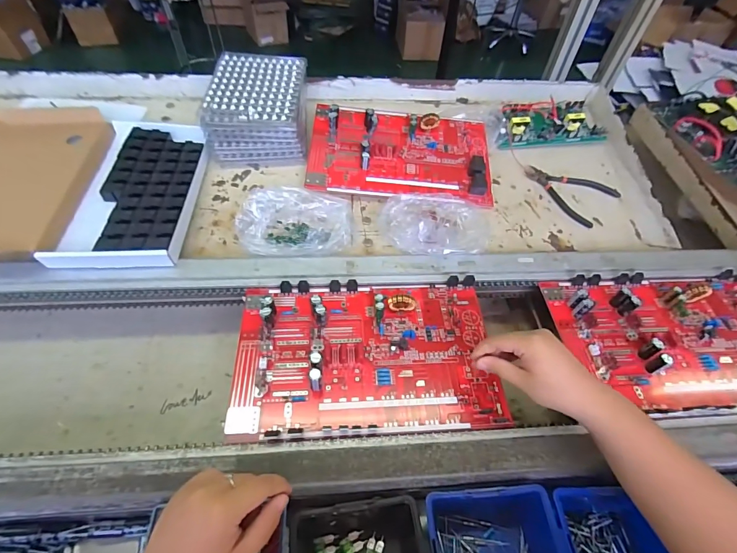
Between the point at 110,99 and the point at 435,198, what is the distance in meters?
0.686

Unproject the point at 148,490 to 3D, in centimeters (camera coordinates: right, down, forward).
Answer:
(-21.2, 20.6, 35.8)

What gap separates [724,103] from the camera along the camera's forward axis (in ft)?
2.511

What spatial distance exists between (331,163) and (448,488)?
51.1 cm

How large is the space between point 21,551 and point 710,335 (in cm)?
82.7

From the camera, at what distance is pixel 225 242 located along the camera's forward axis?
0.580m

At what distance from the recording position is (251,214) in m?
0.568

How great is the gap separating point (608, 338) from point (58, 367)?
0.785 m

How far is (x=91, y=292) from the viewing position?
1.693 ft

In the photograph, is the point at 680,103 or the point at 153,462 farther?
the point at 680,103

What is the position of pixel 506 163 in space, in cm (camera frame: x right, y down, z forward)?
(25.9, -21.2, 69.7)

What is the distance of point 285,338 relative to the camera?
1.550ft

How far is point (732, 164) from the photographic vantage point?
0.707 meters

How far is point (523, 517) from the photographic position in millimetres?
396

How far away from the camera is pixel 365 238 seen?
1.946 feet

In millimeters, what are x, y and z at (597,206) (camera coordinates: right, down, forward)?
(409, -125, 661)

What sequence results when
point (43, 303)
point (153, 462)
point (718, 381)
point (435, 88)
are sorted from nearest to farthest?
point (153, 462) → point (718, 381) → point (43, 303) → point (435, 88)

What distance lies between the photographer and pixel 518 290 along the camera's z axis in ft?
1.833

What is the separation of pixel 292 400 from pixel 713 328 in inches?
22.11

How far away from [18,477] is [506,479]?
48.0 centimetres

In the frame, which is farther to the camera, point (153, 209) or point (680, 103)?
point (680, 103)

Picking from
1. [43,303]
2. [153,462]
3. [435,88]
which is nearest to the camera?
[153,462]

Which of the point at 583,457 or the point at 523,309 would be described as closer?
the point at 583,457
